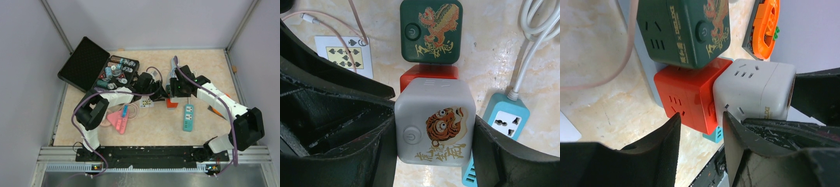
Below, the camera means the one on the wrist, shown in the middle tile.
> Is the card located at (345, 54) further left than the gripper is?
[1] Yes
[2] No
[1] Yes
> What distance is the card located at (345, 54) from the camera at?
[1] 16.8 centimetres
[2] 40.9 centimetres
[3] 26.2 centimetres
[3] 26.2 centimetres
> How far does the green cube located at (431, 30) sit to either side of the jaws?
0.4 centimetres left
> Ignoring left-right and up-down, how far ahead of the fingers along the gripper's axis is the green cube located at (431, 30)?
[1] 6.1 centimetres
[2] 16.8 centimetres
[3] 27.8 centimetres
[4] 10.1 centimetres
[1] 6.1 centimetres
